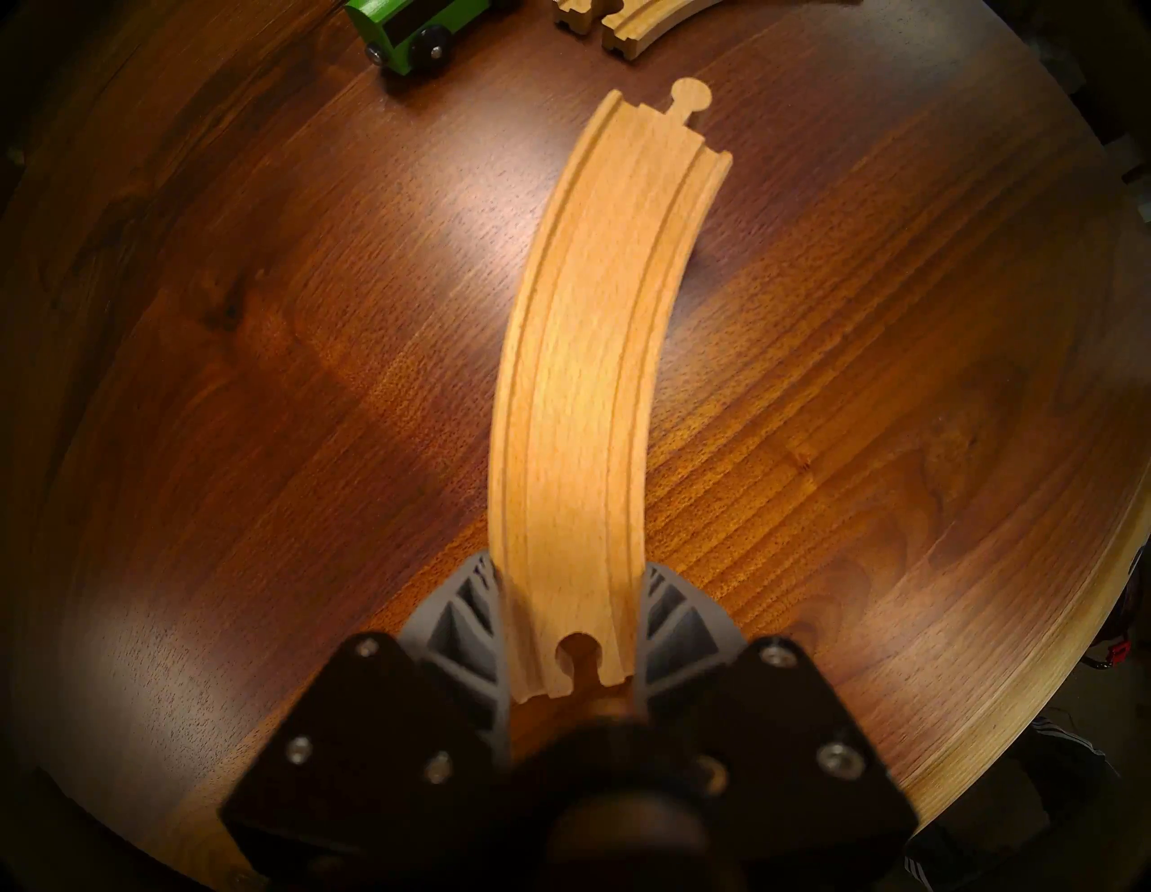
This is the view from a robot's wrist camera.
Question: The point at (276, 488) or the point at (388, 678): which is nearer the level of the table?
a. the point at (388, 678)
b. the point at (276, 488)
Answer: b

